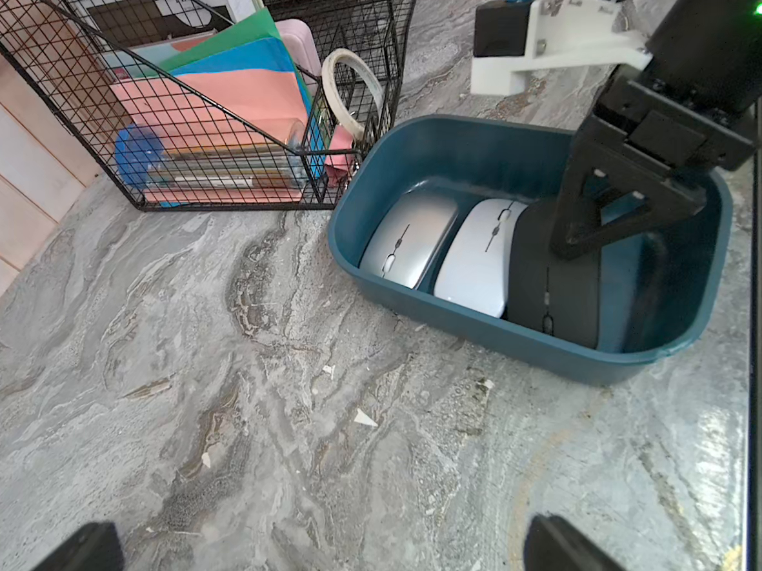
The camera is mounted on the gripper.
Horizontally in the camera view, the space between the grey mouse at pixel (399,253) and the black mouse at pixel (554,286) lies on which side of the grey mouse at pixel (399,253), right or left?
right

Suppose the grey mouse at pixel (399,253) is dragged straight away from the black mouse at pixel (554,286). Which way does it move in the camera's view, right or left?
left

